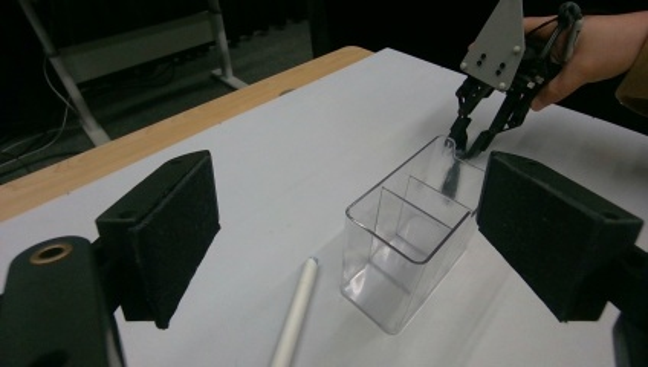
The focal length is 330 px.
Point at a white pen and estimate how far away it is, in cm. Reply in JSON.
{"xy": [295, 321], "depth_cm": 26.2}
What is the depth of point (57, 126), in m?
1.659
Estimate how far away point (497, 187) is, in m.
0.096
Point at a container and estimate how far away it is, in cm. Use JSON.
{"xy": [405, 260], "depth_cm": 19.5}
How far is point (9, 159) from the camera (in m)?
1.522
